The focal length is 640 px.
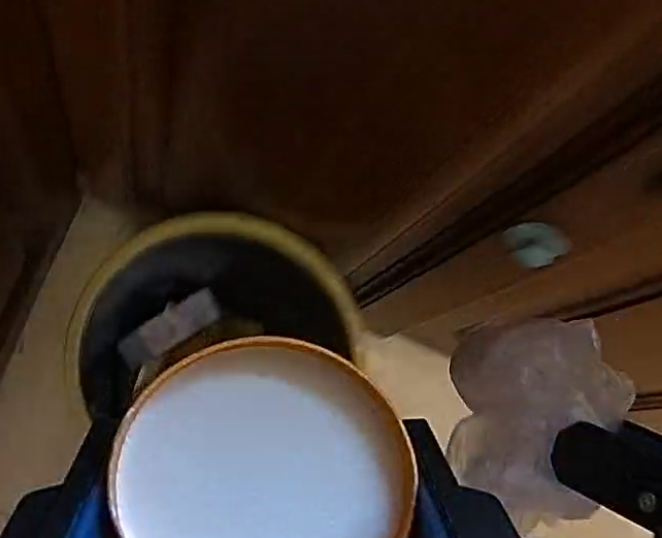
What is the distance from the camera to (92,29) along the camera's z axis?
0.347m

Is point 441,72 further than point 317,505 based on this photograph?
Yes

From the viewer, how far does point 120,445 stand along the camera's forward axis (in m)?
0.098

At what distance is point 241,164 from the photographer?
46.2 centimetres

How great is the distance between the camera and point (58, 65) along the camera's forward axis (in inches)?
15.63

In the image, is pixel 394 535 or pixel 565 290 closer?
pixel 394 535

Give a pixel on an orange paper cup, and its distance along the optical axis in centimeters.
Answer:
(259, 486), 9.9 centimeters

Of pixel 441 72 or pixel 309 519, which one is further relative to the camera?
pixel 441 72

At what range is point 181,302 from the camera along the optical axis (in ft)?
2.161

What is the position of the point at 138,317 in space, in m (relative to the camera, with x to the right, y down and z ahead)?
(-0.200, 0.051, 0.644)

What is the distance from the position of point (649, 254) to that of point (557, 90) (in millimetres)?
172

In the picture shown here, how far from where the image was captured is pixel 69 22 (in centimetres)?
34.3

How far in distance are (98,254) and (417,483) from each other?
2.137 ft

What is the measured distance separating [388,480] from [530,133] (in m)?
0.243

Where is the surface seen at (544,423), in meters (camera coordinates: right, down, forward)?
(0.060, 0.042, 0.166)

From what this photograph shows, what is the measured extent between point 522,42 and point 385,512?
0.215 m

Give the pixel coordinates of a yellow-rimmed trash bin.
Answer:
(213, 238)

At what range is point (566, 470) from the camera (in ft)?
0.519

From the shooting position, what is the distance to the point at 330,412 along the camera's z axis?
10.8 centimetres
